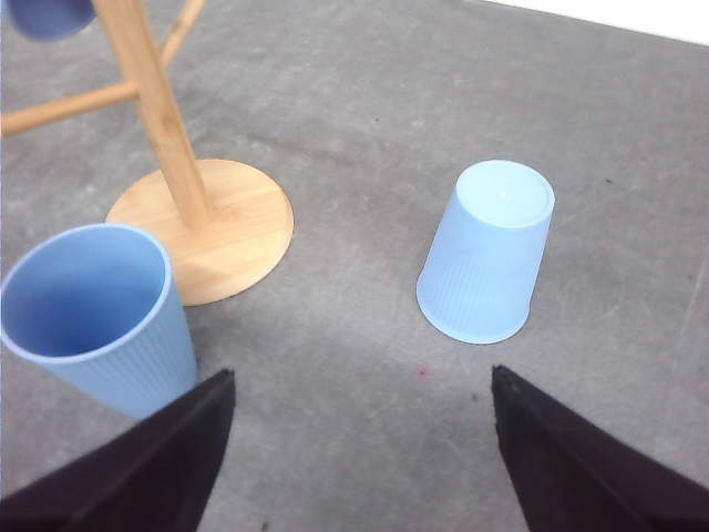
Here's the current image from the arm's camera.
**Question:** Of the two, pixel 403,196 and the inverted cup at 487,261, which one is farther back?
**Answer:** Pixel 403,196, I'd say.

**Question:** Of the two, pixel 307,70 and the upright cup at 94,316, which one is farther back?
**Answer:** Pixel 307,70, I'd say.

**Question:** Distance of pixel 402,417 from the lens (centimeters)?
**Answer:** Roughly 32.2 cm.

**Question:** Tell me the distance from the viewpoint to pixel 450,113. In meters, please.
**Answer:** Close to 0.511 m.

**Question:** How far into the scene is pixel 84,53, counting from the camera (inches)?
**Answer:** Maybe 22.3 in.

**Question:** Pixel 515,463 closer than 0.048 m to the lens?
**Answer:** No.

